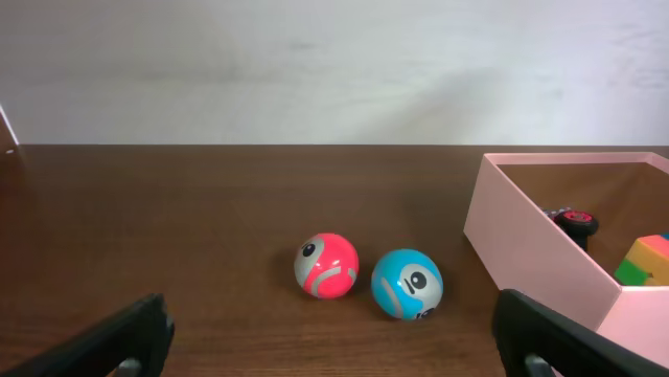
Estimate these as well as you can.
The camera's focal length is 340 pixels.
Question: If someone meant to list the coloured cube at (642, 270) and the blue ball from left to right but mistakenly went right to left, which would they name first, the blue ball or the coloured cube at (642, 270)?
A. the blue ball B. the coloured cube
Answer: B. the coloured cube

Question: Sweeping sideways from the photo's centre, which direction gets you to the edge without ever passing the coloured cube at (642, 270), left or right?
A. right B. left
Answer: B. left

